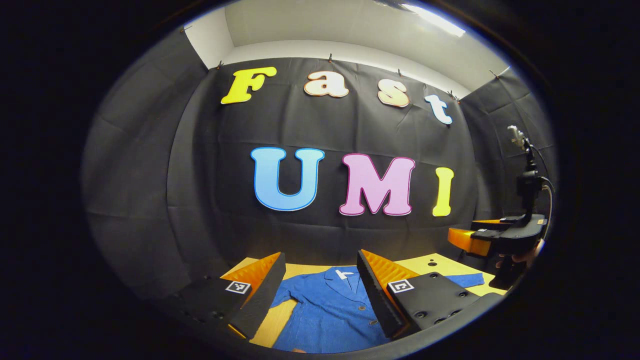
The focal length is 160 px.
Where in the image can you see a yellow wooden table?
[280, 325]

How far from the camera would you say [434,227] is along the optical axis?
717 millimetres

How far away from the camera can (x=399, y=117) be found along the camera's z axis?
71.2 cm

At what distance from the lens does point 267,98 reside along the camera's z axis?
686 mm

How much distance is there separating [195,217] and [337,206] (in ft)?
2.38

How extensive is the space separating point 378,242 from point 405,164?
45.9cm

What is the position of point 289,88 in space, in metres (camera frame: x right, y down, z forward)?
(-0.161, -0.572, 0.691)

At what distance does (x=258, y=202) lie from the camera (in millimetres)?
689

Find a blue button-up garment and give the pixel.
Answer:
(330,310)

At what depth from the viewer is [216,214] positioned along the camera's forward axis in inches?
26.62

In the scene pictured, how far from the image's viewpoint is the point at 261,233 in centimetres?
69.2

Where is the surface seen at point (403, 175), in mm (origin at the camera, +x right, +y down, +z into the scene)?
(404, -47, 698)

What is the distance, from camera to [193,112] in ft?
2.00

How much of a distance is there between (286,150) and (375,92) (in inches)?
24.15

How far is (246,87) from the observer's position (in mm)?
678

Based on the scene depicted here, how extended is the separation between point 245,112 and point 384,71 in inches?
35.62
